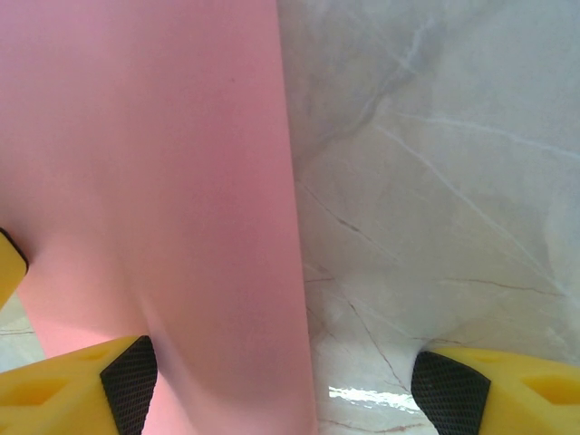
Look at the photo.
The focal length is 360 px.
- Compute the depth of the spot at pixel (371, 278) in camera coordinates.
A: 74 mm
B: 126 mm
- A
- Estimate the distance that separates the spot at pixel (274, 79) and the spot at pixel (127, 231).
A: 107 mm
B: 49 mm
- B
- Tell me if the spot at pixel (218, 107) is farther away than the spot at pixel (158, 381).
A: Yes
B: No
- B
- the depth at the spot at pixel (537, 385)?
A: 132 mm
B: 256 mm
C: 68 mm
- C
